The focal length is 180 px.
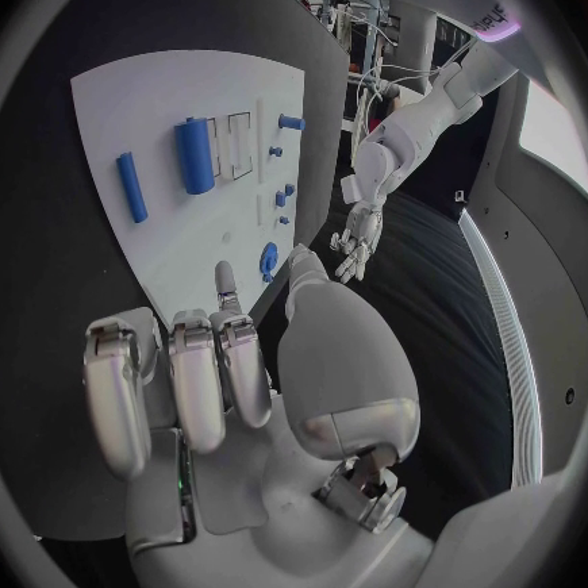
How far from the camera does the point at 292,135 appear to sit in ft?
1.045

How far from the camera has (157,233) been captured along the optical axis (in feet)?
0.494

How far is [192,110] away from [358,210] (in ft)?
1.342

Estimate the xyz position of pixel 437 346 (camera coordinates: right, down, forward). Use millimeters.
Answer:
(882, 258, 910)

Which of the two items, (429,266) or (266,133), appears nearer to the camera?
(266,133)

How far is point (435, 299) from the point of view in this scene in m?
1.132

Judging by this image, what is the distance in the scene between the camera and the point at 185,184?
0.151 m

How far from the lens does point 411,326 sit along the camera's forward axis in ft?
3.240

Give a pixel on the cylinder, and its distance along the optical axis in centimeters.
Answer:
(192, 154), 13.3 centimeters

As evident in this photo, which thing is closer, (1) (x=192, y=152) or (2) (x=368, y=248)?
(1) (x=192, y=152)

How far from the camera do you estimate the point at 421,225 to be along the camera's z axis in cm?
179.4

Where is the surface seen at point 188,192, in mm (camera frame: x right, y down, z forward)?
(-107, -84, 156)

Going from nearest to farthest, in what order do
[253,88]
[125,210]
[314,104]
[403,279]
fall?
1. [125,210]
2. [253,88]
3. [314,104]
4. [403,279]

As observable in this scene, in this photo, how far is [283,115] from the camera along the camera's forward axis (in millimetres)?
257

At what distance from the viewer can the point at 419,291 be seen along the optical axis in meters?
1.164

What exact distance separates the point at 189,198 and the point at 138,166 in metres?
0.069

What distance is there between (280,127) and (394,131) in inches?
10.02

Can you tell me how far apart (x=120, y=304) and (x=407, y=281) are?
1.486m
